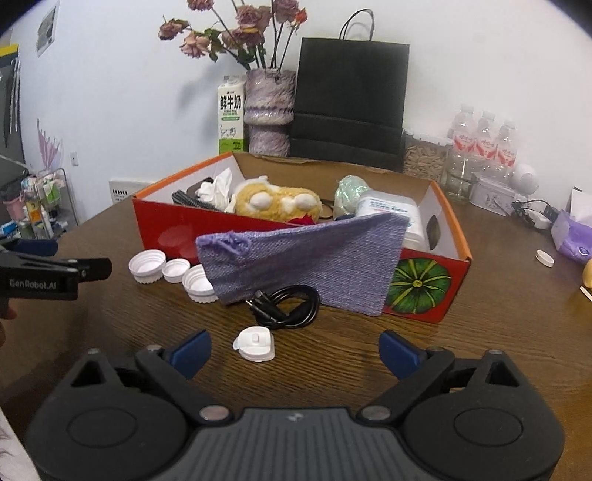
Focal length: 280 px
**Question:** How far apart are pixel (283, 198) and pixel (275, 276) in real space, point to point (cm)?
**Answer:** Somewhere around 13.1 cm.

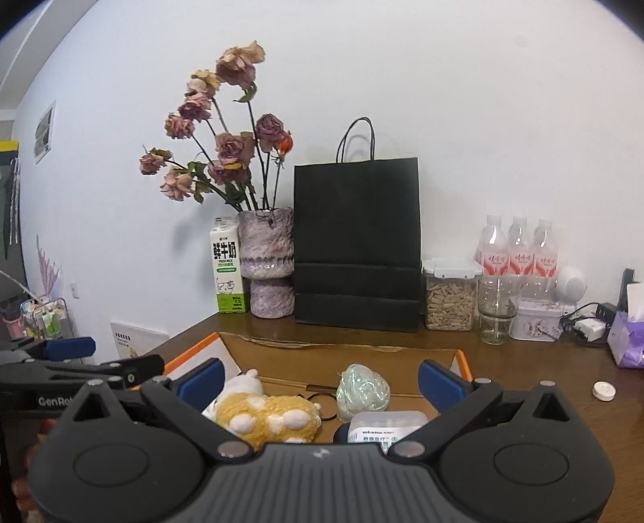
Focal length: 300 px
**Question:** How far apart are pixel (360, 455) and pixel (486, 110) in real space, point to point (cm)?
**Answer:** Somewhere around 70.1 cm.

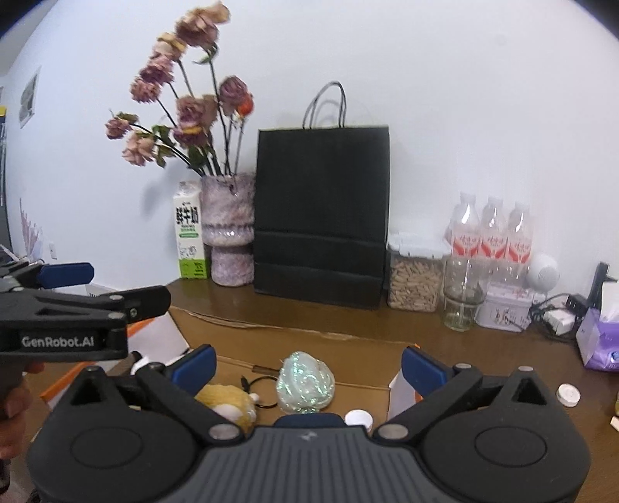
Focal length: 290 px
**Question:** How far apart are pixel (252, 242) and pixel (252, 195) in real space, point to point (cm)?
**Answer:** Somewhere around 9.8 cm.

